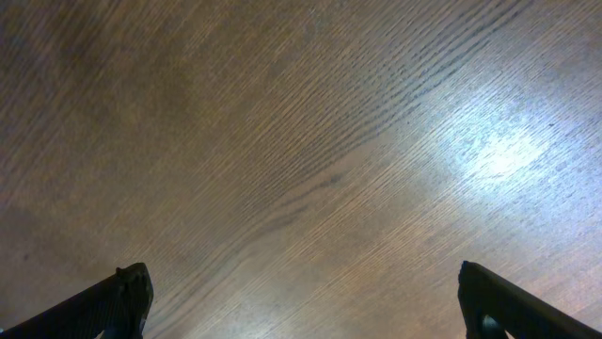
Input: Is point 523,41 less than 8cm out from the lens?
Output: nope
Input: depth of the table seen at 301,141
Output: 22.2cm
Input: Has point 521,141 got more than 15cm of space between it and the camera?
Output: yep
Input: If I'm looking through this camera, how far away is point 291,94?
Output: 20.9cm
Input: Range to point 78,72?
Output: 20.1cm
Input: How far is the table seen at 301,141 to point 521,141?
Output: 16.4cm
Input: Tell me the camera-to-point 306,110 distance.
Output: 21.3cm
